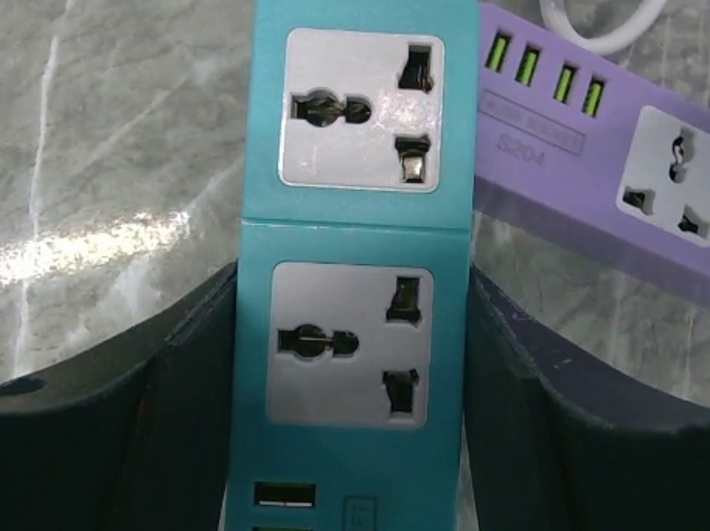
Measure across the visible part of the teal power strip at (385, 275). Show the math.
Physical size ~ 4.7 cm
Edges: (240, 268), (467, 279)
Size in pixels = sqrt((467 - 240)**2 + (279 - 268)**2) = 227 px
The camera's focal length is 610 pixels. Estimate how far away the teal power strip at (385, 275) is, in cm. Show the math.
Distance from the camera = focal length * physical size / size in pixels = 610 * 4.7 / 227 = 12.6 cm
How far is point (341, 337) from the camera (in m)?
0.13
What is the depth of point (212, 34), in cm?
18.2
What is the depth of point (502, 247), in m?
0.19
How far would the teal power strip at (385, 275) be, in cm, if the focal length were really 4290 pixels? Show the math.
Distance from the camera = focal length * physical size / size in pixels = 4290 * 4.7 / 227 = 88.8 cm
